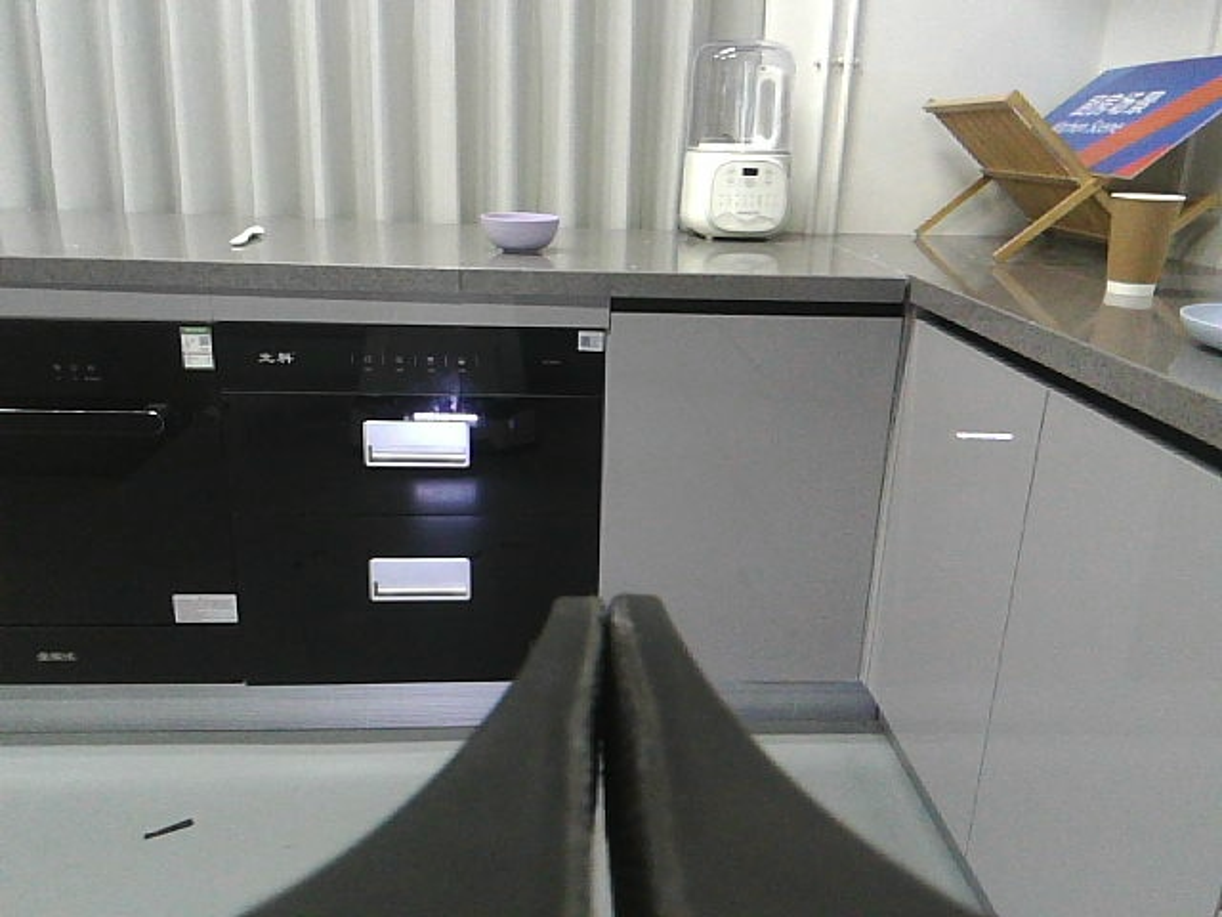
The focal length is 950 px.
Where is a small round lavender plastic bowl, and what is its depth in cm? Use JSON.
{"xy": [516, 230], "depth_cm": 154.5}
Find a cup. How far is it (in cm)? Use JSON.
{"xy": [1142, 218], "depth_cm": 127.6}
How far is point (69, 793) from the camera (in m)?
1.519
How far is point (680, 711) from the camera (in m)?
0.088
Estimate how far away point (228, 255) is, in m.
1.467
